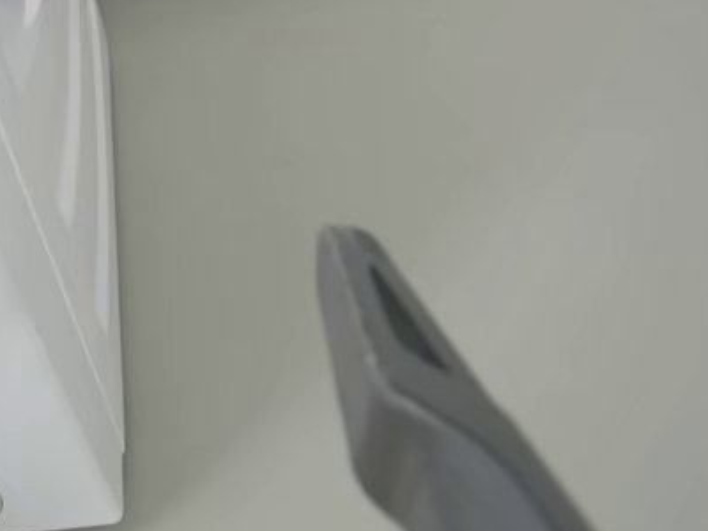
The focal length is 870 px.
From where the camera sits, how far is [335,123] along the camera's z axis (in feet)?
2.417

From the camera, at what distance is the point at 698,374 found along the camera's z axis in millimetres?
586

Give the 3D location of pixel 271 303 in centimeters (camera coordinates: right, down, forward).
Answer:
(-5.8, 2.7, 62.3)

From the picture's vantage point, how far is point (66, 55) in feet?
1.764

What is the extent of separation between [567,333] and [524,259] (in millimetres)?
63

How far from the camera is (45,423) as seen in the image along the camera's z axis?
39.7 centimetres

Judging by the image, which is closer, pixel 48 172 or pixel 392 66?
pixel 48 172

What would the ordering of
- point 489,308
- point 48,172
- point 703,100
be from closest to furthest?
point 48,172 → point 489,308 → point 703,100

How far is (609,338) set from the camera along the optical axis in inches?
23.75

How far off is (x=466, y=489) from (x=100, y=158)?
594 mm

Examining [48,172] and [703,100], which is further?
[703,100]

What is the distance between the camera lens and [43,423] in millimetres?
396

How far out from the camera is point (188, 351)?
59.8 centimetres

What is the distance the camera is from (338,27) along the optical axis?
2.665ft

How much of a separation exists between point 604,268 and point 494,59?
0.228 meters

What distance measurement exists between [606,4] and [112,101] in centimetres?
44.0

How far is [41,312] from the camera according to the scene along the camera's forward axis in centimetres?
35.3

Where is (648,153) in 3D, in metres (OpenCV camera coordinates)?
(0.209, -0.084, 0.704)

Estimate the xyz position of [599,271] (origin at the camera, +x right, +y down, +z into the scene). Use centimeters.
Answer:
(15.6, 0.3, 63.6)

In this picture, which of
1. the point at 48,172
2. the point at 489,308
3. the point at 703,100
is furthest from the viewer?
the point at 703,100

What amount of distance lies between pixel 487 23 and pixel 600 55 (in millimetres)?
98

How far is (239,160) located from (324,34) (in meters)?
0.172
